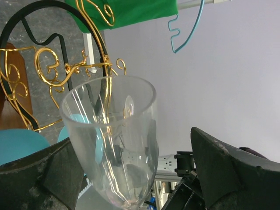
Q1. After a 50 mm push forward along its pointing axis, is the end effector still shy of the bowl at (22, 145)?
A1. no

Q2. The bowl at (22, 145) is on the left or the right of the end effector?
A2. left

